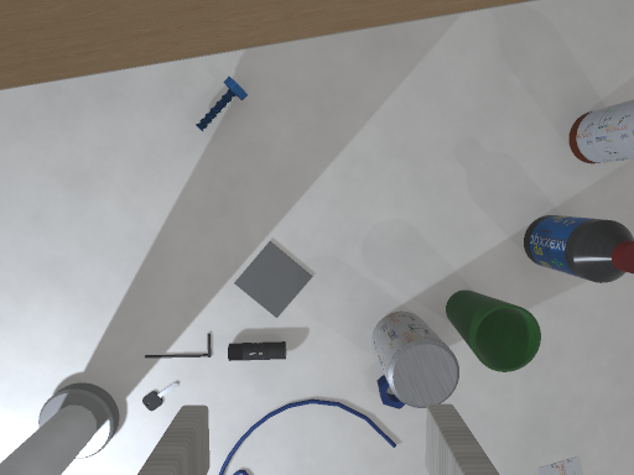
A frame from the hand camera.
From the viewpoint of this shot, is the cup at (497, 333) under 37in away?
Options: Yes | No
Yes
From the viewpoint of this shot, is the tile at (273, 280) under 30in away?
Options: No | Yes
Yes
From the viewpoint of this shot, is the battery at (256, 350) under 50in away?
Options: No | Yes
Yes
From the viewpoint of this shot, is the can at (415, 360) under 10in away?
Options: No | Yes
No
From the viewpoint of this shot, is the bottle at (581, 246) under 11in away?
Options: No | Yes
No
